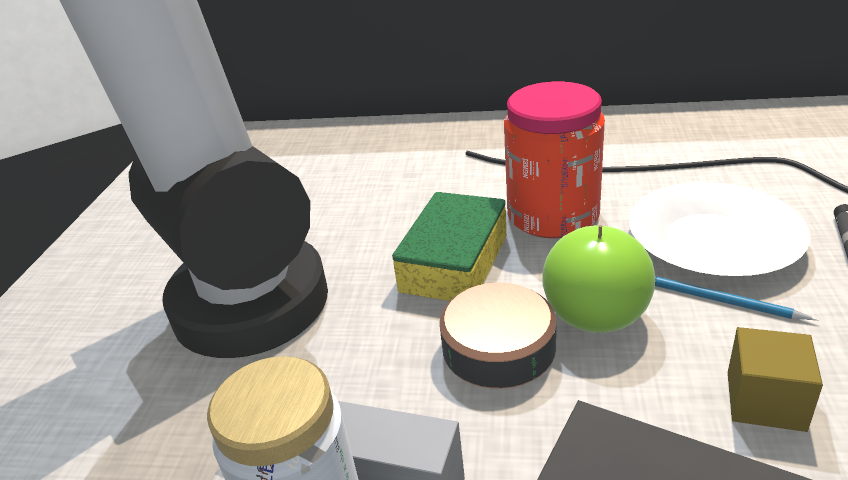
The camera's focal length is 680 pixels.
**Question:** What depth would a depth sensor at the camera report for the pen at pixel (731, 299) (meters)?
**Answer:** about 0.529 metres

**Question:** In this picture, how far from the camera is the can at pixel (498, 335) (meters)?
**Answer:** about 0.481 metres

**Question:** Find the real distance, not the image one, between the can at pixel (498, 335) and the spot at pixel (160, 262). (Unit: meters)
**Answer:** about 0.362 metres

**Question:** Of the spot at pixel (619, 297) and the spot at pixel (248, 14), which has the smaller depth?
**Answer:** the spot at pixel (619, 297)

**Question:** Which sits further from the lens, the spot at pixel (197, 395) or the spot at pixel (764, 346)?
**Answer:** the spot at pixel (197, 395)

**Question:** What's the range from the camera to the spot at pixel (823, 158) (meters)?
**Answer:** about 0.697 metres

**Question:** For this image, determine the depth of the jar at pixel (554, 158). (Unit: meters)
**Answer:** about 0.577 metres

